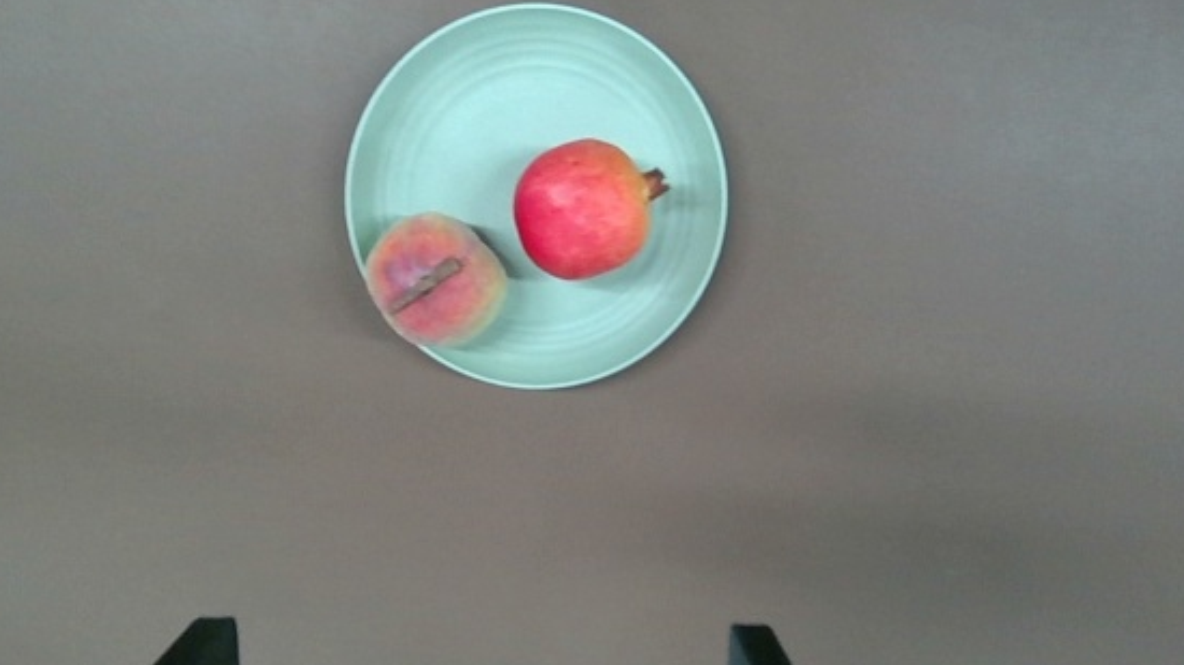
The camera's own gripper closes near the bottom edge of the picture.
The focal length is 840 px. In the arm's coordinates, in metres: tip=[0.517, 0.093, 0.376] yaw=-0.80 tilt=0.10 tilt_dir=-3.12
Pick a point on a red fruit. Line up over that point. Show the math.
Red fruit: pixel (580, 207)
Where the gripper would land: (560, 324)
Offset right in the picture ≈ 0.014 m
Offset up in the picture ≈ 0.076 m
Picture right, in the arm's axes = (cos(yaw), sin(yaw)) = (cos(-0.80), sin(-0.80)) = (0.697, -0.717)
Picture up, in the arm's axes = (-sin(yaw), cos(yaw)) = (0.717, 0.697)
Move = offset right · picture right + offset up · picture up = 0.014 · (0.697, -0.717) + 0.076 · (0.717, 0.697) = (0.064, 0.043) m
New position = tip + move = (0.517, 0.093) + (0.064, 0.043) = (0.581, 0.136) m
Length of the move = √(0.064² + 0.043²) = 0.077 m
Lined up already (within 0.02 m)? 0.077 ≥ 0.02, so no
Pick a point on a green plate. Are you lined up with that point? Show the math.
Green plate: pixel (509, 82)
Where the gripper would land: (560, 324)
Offset right in the picture ≈ -0.029 m
Offset up in the picture ≈ 0.148 m
Picture right, in the arm's axes = (cos(yaw), sin(yaw)) = (cos(-0.80), sin(-0.80)) = (0.697, -0.717)
Picture up, in the arm's axes = (-sin(yaw), cos(yaw)) = (0.717, 0.697)
Move = offset right · picture right + offset up · picture up = -0.029 · (0.697, -0.717) + 0.148 · (0.717, 0.697) = (0.086, 0.124) m
New position = tip + move = (0.517, 0.093) + (0.086, 0.124) = (0.603, 0.217) m
Length of the move = √(0.086² + 0.124²) = 0.151 m
Lined up (within 0.02 m)? 0.151 ≥ 0.02, so no
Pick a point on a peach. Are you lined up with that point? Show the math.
Peach: pixel (438, 283)
Where the gripper would land: (560, 324)
Offset right in the picture ≈ -0.067 m
Offset up in the picture ≈ 0.034 m
Picture right, in the arm's axes = (cos(yaw), sin(yaw)) = (cos(-0.80), sin(-0.80)) = (0.697, -0.717)
Picture up, in the arm's axes = (-sin(yaw), cos(yaw)) = (0.717, 0.697)
Move = offset right · picture right + offset up · picture up = -0.067 · (0.697, -0.717) + 0.034 · (0.717, 0.697) = (-0.022, 0.072) m
New position = tip + move = (0.517, 0.093) + (-0.022, 0.072) = (0.495, 0.165) m
Length of the move = √((-0.022)² + 0.072²) = 0.075 m
Lined up (within 0.02 m)? 0.075 ≥ 0.02, so no
